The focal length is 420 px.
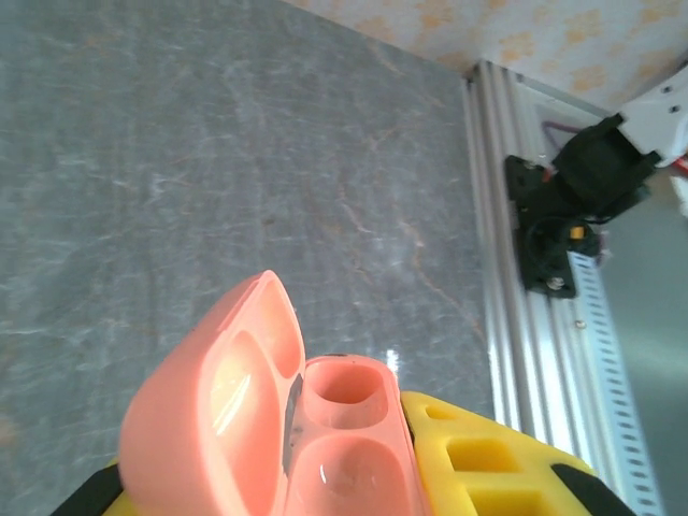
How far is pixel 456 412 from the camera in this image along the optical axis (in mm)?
79

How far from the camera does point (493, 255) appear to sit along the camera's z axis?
46.8 cm

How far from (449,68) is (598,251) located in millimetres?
367

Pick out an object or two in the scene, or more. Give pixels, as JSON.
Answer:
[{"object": "open pink case", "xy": [216, 419]}]

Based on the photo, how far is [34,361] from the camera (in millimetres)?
273

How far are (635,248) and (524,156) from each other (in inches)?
7.71

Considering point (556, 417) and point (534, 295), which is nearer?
point (556, 417)

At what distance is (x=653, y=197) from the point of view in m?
0.648

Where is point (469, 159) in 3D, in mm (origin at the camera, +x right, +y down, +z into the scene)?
(166, -126, 536)

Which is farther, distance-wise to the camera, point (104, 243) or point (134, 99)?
point (134, 99)

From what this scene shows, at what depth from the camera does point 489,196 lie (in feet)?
1.694

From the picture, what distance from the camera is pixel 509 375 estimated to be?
0.395 metres

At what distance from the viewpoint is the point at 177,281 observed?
33.2 centimetres

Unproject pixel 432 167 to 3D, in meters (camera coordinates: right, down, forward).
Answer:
(0.112, -0.110, 0.505)

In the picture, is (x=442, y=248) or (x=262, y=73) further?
(x=262, y=73)

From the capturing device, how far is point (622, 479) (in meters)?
0.384

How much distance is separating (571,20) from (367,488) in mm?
747

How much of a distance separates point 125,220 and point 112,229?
0.012 m
